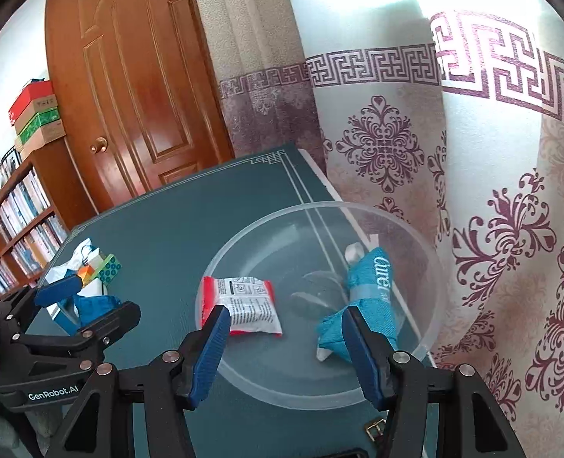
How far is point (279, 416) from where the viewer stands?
13.8 centimetres

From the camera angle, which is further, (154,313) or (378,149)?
(378,149)

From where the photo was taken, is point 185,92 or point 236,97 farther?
point 185,92

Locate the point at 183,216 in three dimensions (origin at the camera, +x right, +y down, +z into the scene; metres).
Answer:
(-0.185, -0.026, 0.422)

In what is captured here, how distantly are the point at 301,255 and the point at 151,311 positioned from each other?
0.197m

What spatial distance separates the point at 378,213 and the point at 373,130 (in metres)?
0.133

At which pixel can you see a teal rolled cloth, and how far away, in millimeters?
(365, 291), 166 millimeters

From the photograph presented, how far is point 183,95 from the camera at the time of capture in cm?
77.2

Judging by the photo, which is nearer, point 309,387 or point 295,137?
point 309,387

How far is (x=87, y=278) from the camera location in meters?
0.298

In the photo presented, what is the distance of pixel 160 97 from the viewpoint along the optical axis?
752 mm

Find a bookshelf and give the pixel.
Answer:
(19, 217)

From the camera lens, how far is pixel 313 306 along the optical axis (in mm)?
213

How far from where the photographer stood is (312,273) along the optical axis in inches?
9.66

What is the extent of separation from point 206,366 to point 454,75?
17.7 cm

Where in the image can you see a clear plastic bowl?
[435, 295]

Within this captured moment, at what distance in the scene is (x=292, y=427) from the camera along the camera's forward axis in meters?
0.129

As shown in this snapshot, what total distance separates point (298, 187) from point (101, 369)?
1.240 feet

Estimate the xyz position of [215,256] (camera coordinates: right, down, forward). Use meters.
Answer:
(-0.072, 0.030, 0.251)

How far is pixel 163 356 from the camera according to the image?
0.232 feet

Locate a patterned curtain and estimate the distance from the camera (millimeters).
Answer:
(478, 178), 96 millimeters

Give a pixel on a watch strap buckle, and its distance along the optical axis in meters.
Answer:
[375, 431], 0.111 meters
